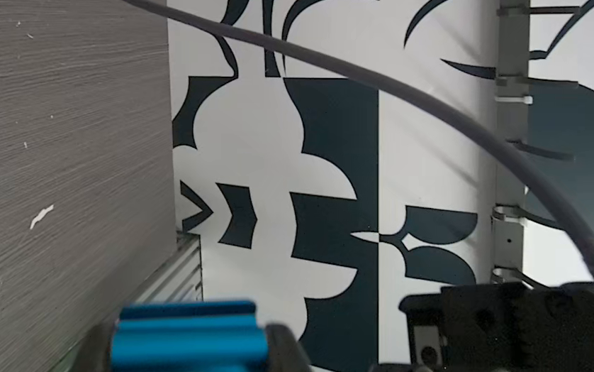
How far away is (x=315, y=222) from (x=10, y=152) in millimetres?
480

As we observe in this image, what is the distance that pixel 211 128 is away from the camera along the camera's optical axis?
774 mm

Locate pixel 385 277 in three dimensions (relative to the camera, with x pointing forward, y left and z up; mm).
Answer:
(775, -117, -115)

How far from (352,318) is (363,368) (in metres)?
0.073

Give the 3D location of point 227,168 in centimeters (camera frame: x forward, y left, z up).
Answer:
(78.7, 11.5, 2.8)

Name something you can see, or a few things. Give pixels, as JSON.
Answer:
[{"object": "dark cable", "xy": [303, 55]}]

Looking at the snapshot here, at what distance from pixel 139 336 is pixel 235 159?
70.2cm

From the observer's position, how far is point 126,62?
57.0 centimetres

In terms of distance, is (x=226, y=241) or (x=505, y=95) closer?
(x=505, y=95)

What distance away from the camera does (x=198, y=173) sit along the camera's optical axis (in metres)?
0.801

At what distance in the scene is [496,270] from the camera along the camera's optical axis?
0.714 meters

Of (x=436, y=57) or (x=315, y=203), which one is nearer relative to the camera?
(x=436, y=57)

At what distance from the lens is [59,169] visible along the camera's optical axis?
1.536 feet

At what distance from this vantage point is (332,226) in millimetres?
771

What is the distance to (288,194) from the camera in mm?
774

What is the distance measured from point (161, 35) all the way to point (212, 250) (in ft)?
1.179

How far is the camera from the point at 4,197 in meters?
0.398

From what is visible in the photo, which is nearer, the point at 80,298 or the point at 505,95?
the point at 80,298
